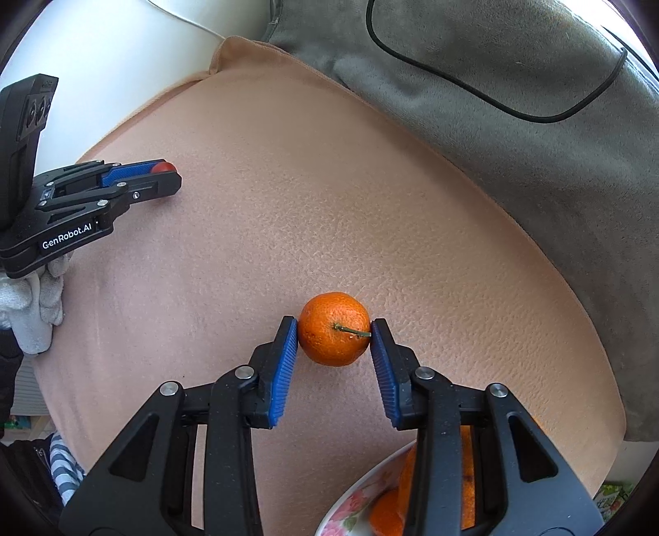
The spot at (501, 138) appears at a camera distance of 130mm.
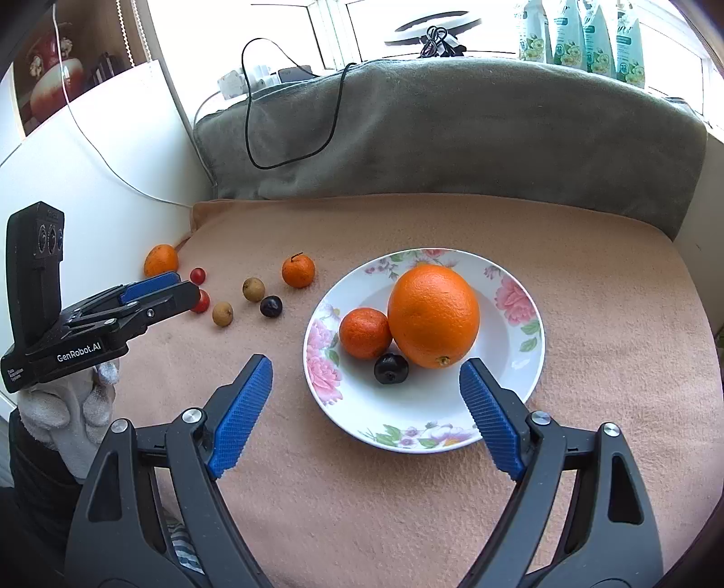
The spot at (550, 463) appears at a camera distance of 49mm.
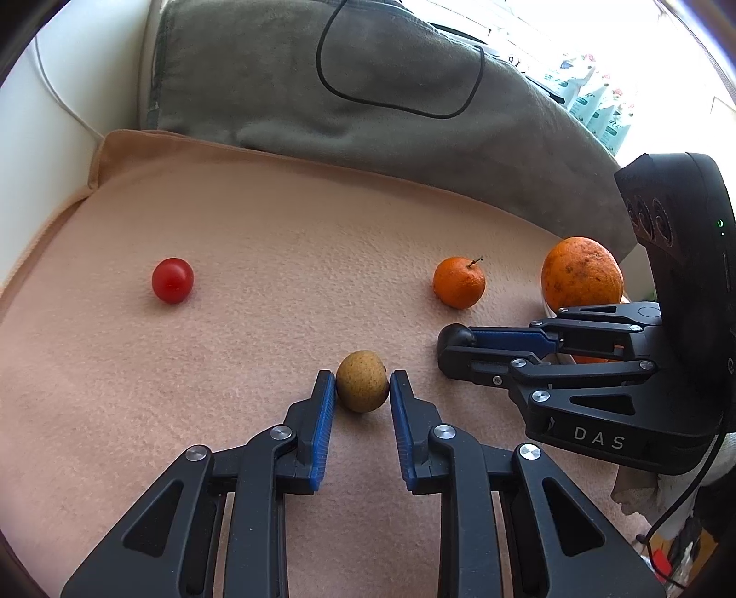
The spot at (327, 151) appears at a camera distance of 248mm.
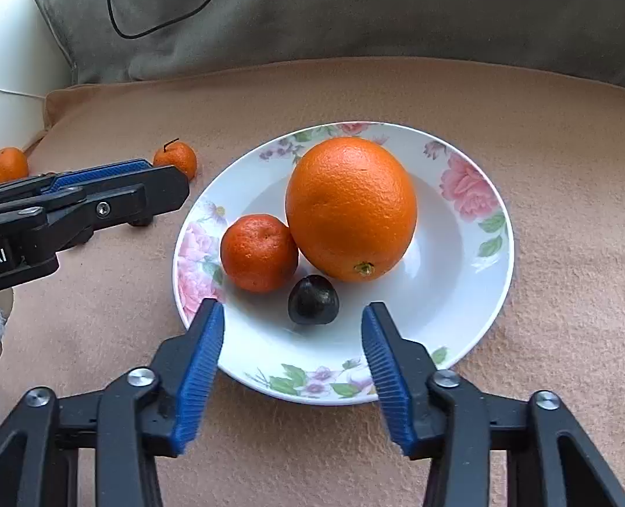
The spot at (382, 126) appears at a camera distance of 222mm.
